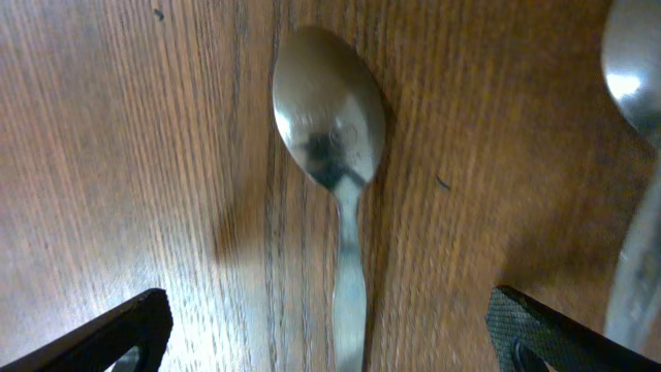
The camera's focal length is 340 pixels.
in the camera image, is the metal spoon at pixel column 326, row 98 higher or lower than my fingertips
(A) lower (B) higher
(B)
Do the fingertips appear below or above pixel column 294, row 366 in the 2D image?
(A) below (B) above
(B)
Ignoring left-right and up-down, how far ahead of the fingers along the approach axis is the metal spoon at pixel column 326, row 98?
1.4 cm.
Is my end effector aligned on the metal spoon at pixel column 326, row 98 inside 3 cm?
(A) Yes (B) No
(B)
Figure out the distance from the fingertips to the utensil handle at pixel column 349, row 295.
1.4 cm.
